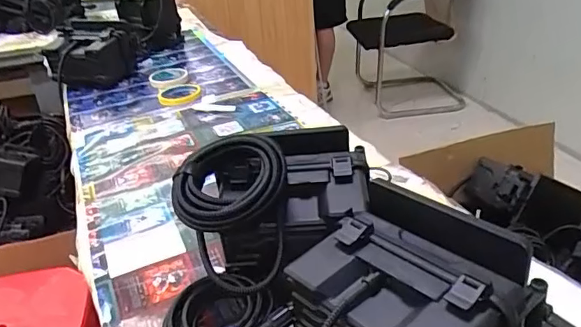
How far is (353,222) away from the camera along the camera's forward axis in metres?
0.443

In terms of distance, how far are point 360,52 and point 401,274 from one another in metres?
2.324

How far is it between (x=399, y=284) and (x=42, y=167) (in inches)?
43.42

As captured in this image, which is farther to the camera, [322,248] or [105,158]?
[105,158]

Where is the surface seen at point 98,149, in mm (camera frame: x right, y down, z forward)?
(-337, -25, 868)

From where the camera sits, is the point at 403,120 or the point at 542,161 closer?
the point at 542,161

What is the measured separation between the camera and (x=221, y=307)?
1.747ft

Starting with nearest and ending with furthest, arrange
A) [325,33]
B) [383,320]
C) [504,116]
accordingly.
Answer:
[383,320] → [504,116] → [325,33]

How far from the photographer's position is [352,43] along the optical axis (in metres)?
2.821

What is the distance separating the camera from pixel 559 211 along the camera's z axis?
963 millimetres

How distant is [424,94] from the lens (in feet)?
8.881

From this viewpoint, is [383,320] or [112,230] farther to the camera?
[112,230]

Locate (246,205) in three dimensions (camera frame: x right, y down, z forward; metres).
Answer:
(-0.042, 0.039, 0.469)

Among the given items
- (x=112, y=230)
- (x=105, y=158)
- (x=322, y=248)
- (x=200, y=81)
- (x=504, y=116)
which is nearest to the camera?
(x=322, y=248)

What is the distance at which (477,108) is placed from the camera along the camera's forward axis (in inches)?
99.07

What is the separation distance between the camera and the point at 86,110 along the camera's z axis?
101.7 cm

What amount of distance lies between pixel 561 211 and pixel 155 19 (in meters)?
1.072

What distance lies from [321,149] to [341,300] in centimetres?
22.1

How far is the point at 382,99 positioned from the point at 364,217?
2.349 meters

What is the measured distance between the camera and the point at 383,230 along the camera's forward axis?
1.460 ft

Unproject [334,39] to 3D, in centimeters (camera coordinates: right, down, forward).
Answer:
(25.4, -72.1, 288.0)

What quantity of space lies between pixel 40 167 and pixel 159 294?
2.775 ft

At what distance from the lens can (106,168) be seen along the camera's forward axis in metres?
0.823
